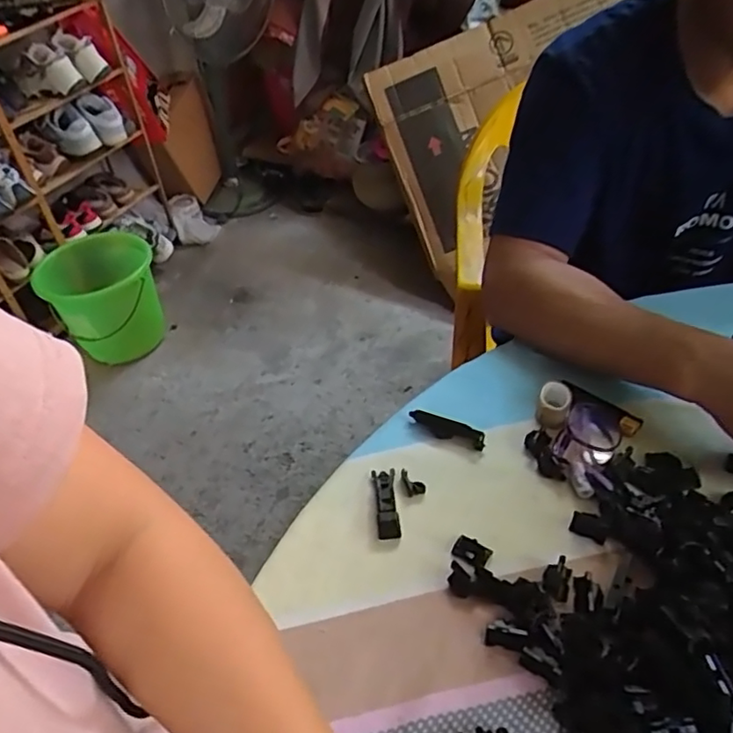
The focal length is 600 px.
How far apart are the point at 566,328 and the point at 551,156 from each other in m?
0.297

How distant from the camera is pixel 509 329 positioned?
672 mm

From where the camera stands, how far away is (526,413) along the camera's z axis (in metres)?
0.576

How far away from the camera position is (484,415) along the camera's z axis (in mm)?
590

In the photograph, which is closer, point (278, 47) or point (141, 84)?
point (141, 84)

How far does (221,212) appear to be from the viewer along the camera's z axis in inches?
107.78

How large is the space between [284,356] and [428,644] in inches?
59.97

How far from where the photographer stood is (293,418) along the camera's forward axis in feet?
5.604

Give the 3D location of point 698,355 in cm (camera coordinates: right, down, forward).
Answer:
(27.0, -0.9, 49.1)

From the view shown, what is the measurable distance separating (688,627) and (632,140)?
22.34 inches

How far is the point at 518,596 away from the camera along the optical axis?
435mm

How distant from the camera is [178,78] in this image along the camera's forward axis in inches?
100.97

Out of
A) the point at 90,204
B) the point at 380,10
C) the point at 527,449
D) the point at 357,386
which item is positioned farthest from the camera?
the point at 380,10

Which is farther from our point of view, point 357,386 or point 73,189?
point 73,189

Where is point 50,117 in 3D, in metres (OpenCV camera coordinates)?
(-1.010, -0.796, 1.931)

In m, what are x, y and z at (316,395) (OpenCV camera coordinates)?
(-0.144, 0.083, 1.751)

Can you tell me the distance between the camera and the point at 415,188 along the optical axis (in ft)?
6.808

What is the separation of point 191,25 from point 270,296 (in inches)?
39.89

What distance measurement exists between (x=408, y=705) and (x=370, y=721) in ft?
0.088

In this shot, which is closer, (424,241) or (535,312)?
(535,312)

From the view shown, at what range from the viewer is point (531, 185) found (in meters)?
0.827

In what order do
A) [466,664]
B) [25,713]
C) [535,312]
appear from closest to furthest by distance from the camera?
[25,713] → [466,664] → [535,312]

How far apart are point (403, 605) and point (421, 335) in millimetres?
1551
